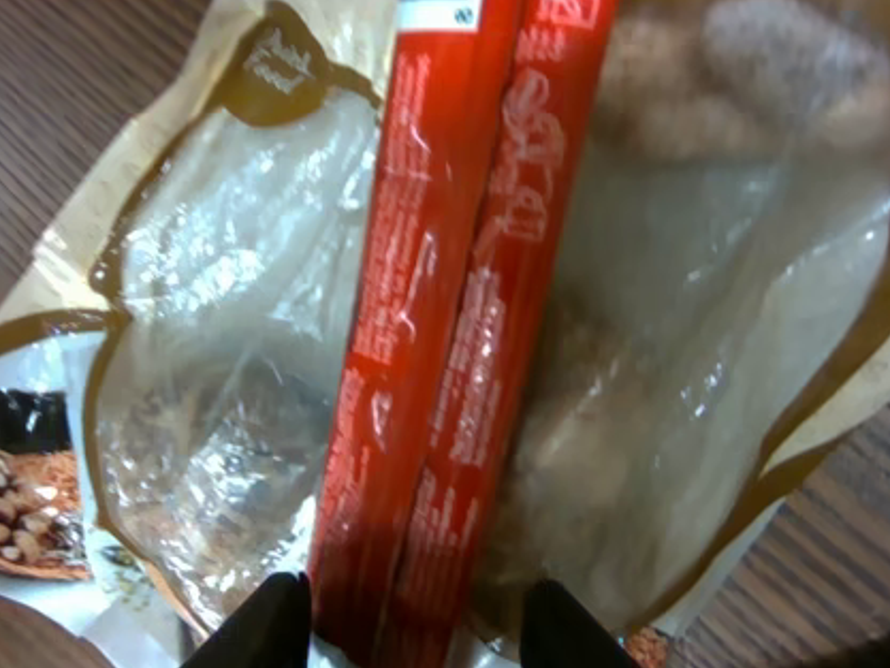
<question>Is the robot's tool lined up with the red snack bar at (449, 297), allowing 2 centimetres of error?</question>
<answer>No.</answer>
